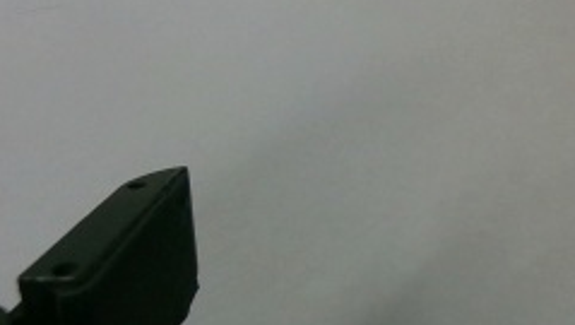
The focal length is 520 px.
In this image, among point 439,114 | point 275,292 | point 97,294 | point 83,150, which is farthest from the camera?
point 83,150

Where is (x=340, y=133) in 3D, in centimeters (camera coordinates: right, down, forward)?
(1.9, -1.0, 18.7)

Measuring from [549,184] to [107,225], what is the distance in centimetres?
13.7

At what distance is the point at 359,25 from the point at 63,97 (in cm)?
12.3

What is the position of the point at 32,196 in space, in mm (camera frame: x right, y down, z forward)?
(-91, 12, 200)

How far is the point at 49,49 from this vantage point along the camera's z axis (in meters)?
0.241

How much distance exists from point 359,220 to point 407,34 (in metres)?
0.082

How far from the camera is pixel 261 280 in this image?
0.165 meters

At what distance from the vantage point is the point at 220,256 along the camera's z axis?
0.565ft

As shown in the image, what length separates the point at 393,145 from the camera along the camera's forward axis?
18.0 centimetres

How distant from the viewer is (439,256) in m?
0.156

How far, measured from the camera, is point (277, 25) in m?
0.222

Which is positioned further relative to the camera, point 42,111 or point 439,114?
point 42,111

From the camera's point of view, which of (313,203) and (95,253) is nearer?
(95,253)

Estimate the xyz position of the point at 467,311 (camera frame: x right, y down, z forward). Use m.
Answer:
(0.052, 0.043, 0.146)

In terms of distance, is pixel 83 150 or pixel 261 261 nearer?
pixel 261 261

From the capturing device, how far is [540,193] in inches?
6.27

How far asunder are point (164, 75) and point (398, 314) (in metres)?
0.133

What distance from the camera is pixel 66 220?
19.2cm

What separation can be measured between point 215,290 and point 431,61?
11.4cm

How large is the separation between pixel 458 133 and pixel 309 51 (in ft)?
0.228

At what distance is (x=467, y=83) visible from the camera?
18.7 centimetres

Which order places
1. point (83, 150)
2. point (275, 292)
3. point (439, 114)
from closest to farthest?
point (275, 292), point (439, 114), point (83, 150)
